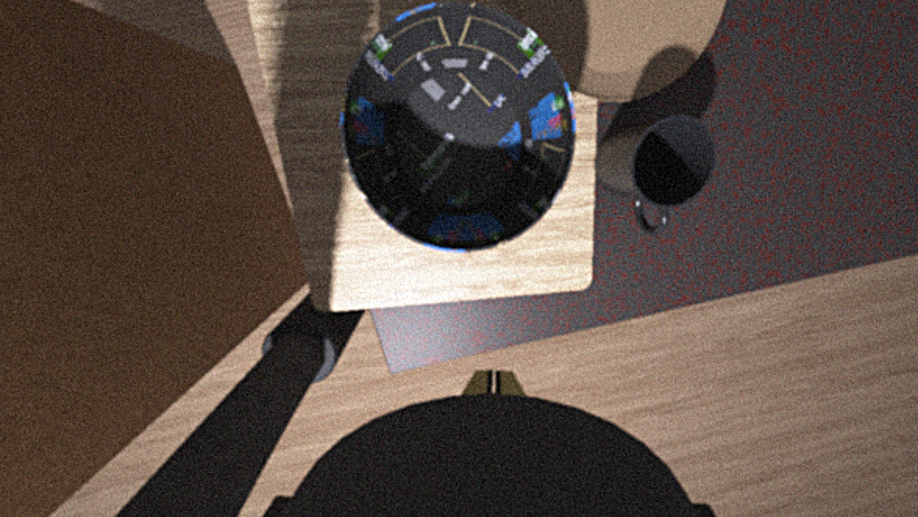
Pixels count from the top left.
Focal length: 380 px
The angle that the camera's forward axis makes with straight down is 15°.
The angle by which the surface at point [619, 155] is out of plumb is 0°.
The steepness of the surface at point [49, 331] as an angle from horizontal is 90°.
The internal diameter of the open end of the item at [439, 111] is 19 centimeters.
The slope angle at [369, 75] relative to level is 84°.
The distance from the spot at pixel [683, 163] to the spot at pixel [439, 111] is 28 centimeters.
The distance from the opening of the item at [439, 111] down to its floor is 12 centimeters.
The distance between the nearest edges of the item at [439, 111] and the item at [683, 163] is 7 centimeters.
